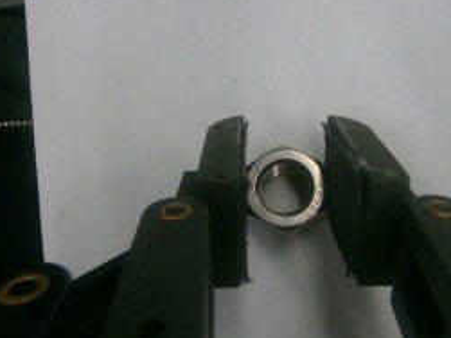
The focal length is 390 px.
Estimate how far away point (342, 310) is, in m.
0.099
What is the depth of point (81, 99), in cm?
13.2
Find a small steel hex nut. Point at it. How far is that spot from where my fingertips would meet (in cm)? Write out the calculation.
Where the fingertips would meet: at (289, 184), depth: about 11.2 cm
Small steel hex nut: at (282, 162), depth: about 9.1 cm
Ahead = object depth - fingertip depth = 9.1 - 11.2 = -2.1 cm
Right of the fingertips: about -0.3 cm
Down from the fingertips: about -0.6 cm
Distance = sqrt(ahead^2 + right^2 + down^2) = sqrt((-2.1)^2 + (-0.3)^2 + (-0.6)^2) = 2.2 cm
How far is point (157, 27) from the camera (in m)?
0.137
